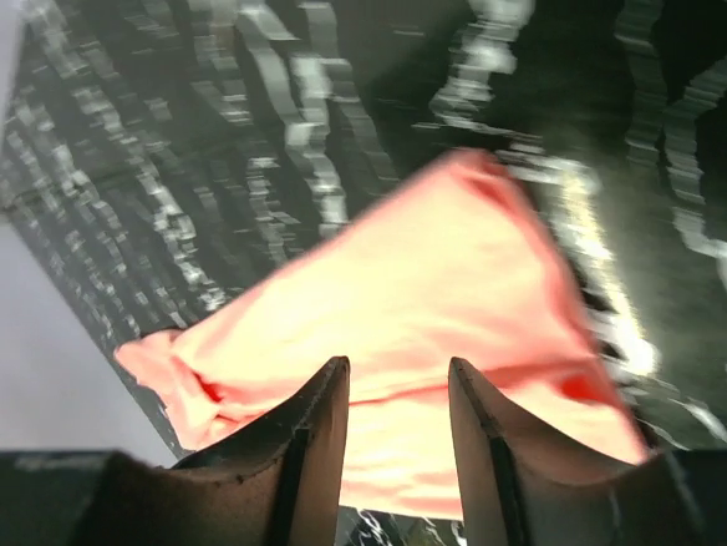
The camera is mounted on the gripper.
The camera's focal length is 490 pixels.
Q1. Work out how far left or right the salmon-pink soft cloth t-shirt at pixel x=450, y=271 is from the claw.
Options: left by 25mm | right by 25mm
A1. right by 25mm

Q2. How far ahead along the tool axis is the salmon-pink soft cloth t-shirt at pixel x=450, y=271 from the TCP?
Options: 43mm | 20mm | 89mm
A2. 89mm

